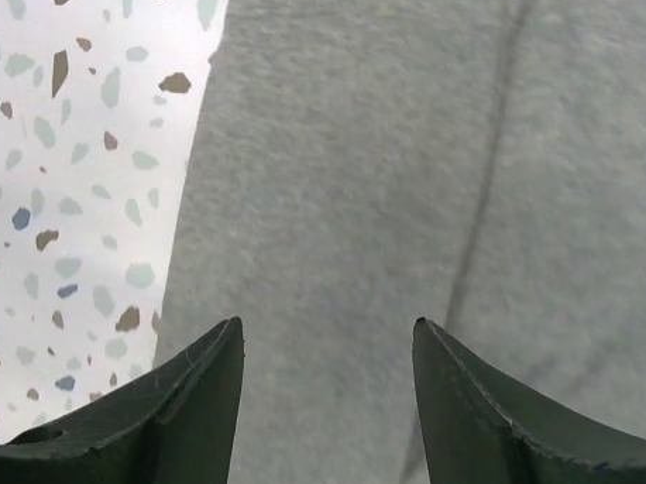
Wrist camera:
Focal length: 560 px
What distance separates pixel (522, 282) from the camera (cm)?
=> 23.8
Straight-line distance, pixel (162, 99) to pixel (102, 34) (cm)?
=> 5.3
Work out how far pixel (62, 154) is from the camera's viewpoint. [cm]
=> 32.4
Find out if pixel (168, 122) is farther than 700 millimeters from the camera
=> No.
